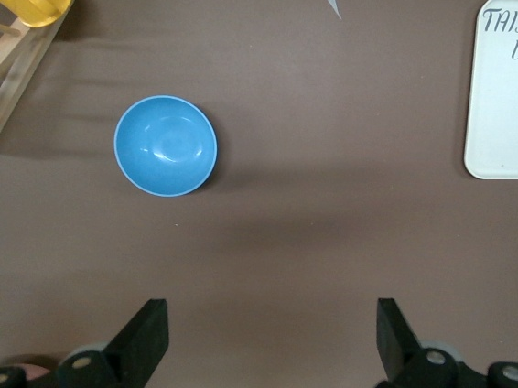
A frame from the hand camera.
Measured at the fingertips, my distance to the blue bowl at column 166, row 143 is 40.1 centimeters.
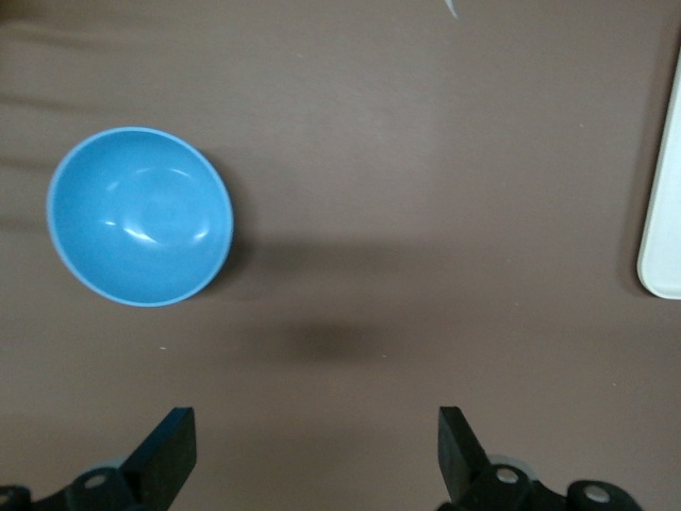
Measured at the fingertips, my distance to the blue bowl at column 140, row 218 is 26.4 centimeters.
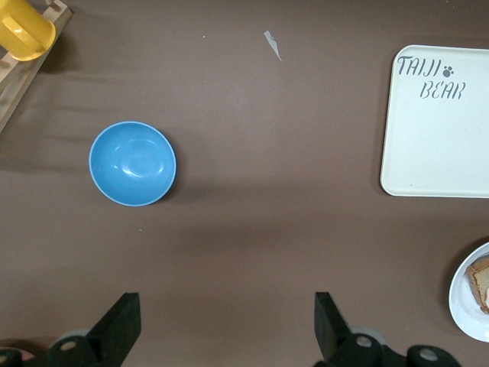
Measured at the fingertips, my distance to the blue bowl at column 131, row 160 is 40.3 centimeters.
